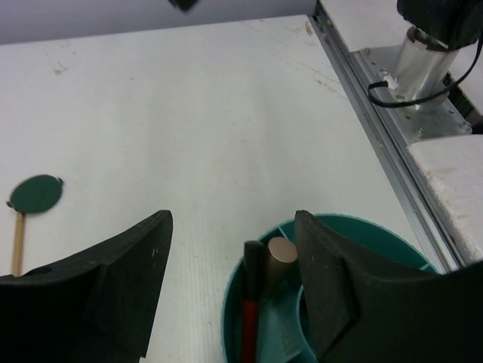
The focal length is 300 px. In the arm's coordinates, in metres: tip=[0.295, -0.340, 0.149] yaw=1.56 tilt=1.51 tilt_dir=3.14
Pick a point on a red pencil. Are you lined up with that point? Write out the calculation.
Red pencil: at (250, 314)
Spot straight below the gripper: (239, 262)
Error right in the image ≈ 0.007 m
Error up in the image ≈ -0.028 m
Image right, in the arm's axes = (cos(yaw), sin(yaw)) = (cos(1.56), sin(1.56)) = (0.011, 1.000)
Image up, in the arm's axes = (-sin(yaw), cos(yaw)) = (-1.000, 0.011)
Move = error right · image right + error up · image up = 0.007 · (0.011, 1.000) + (-0.028) · (-1.000, 0.011) = (0.028, 0.007) m
New position = tip + move = (0.295, -0.340) + (0.028, 0.007) = (0.323, -0.333) m
Length of the move = √(0.028² + 0.007²) = 0.029 m
Lined up (within 0.02 m)? 0.029 ≥ 0.02, so no
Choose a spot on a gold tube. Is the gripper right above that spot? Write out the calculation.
Gold tube: at (279, 259)
Spot straight below the gripper: (239, 262)
Error right in the image ≈ 0.026 m
Error up in the image ≈ -0.003 m
Image right, in the arm's axes = (cos(yaw), sin(yaw)) = (cos(1.56), sin(1.56)) = (0.011, 1.000)
Image up, in the arm's axes = (-sin(yaw), cos(yaw)) = (-1.000, 0.011)
Move = error right · image right + error up · image up = 0.026 · (0.011, 1.000) + (-0.003) · (-1.000, 0.011) = (0.003, 0.026) m
New position = tip + move = (0.295, -0.340) + (0.003, 0.026) = (0.298, -0.314) m
Length of the move = √(0.003² + 0.026²) = 0.026 m
Lined up (within 0.02 m)? 0.026 ≥ 0.02, so no
